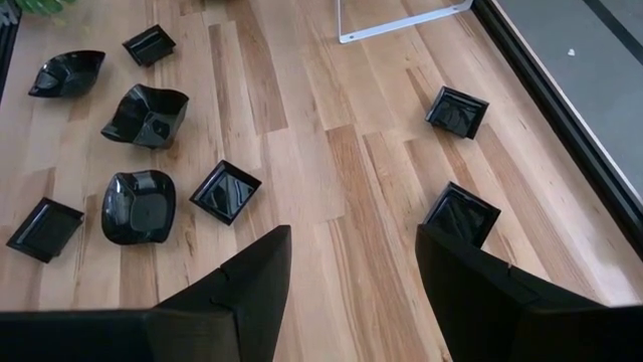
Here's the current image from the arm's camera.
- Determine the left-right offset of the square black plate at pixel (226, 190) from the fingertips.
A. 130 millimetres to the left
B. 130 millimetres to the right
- A
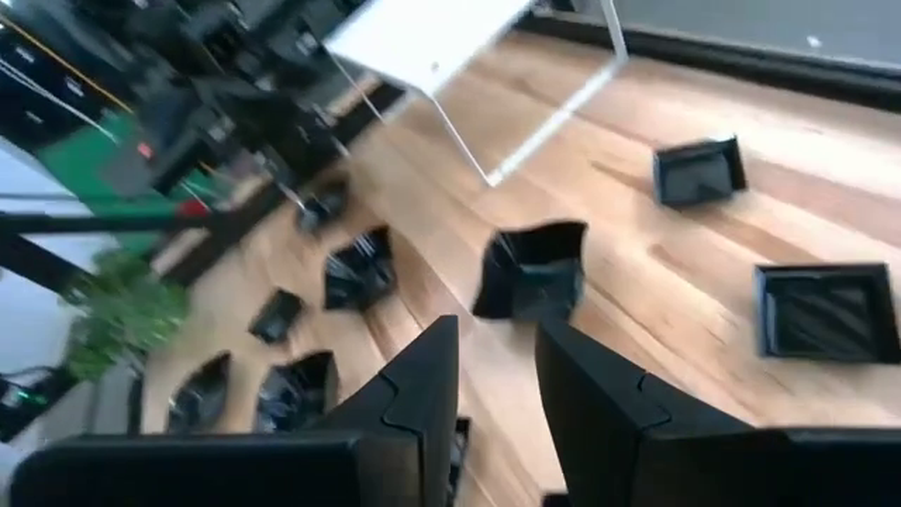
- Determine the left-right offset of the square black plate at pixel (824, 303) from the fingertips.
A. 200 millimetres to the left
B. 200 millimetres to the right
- B
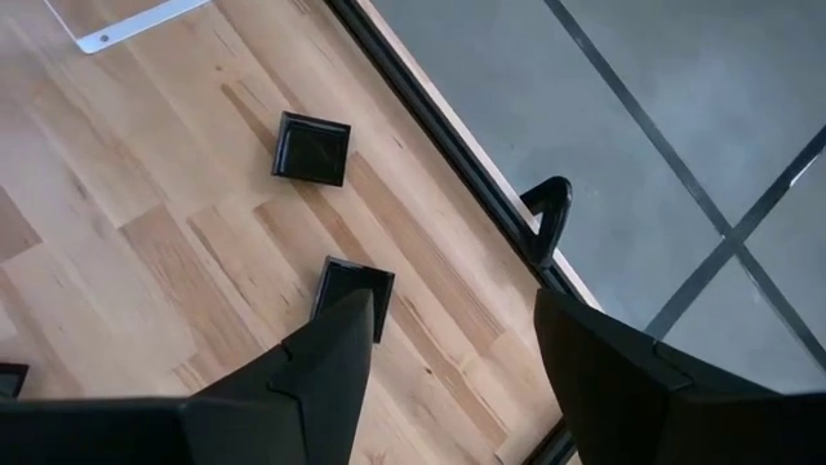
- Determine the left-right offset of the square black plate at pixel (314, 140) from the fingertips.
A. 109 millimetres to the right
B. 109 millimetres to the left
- B
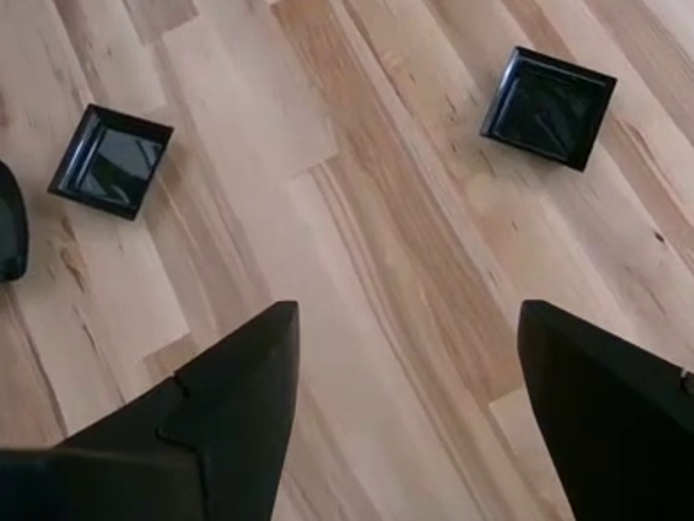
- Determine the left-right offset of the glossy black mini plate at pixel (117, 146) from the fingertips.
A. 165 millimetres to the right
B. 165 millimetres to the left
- B
